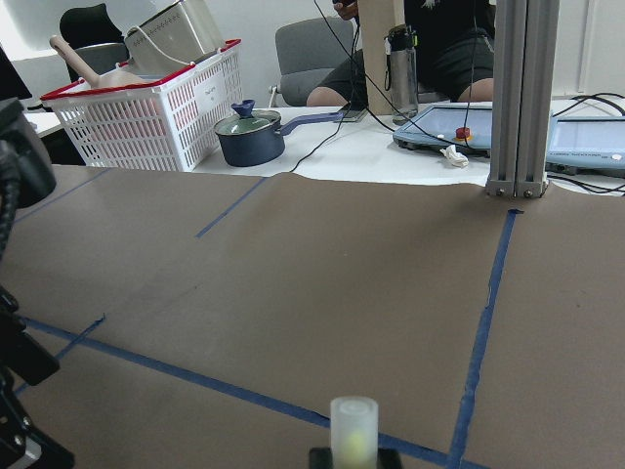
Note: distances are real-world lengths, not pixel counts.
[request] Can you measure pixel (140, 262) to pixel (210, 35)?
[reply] 0.905m
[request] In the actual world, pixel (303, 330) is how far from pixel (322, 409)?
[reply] 0.095m
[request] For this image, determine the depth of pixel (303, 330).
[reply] 0.447m
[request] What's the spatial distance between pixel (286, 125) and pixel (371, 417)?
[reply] 1.029m
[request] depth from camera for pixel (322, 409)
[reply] 0.366m
